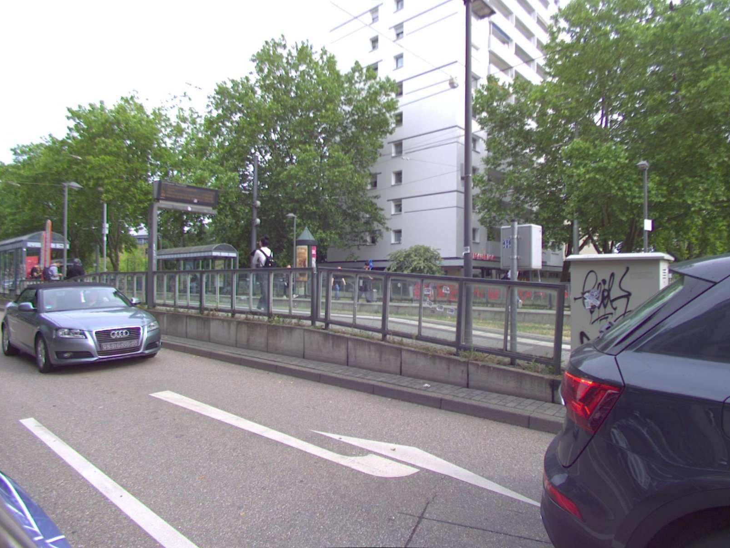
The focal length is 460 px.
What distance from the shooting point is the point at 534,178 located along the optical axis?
32074mm

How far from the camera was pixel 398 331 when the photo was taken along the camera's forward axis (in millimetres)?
7083

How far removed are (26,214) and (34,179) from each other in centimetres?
1118

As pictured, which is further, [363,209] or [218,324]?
[363,209]

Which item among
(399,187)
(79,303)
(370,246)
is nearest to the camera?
(79,303)

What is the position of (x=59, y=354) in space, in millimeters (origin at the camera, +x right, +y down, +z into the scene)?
(-4820, 1230, 7347)

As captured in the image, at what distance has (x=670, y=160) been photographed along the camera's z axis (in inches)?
981

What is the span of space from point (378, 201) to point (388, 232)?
3383mm

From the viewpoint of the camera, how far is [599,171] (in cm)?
2404

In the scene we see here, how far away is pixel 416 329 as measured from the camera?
286 inches

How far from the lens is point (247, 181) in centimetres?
4410

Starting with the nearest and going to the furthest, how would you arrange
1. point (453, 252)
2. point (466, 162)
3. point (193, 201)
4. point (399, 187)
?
point (466, 162), point (193, 201), point (453, 252), point (399, 187)

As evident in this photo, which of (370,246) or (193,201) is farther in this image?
(370,246)

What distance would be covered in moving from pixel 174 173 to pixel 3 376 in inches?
1462

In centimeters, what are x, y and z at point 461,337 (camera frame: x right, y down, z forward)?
(138, 88, 644)

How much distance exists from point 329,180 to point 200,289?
27.6 meters

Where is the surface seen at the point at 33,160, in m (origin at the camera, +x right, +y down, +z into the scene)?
(-36.87, -12.31, 51.88)

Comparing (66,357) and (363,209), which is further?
(363,209)

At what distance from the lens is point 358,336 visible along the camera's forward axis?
21.9 feet

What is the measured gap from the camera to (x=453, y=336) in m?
6.55

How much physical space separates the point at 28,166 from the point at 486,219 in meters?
49.7

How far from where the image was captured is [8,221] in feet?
186

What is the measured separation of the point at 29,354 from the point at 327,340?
5.14 metres
